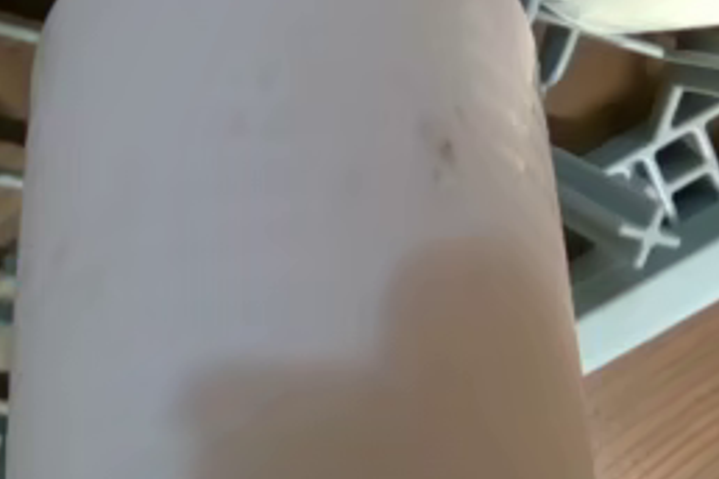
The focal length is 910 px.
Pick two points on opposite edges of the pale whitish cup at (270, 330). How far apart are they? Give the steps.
Physical size ≈ 5.7 cm
Endpoints: (18, 330), (572, 330)
Apparent size = 572 − 18 = 554 px
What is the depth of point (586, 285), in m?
0.259
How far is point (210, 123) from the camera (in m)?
0.087
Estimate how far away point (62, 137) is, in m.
0.096
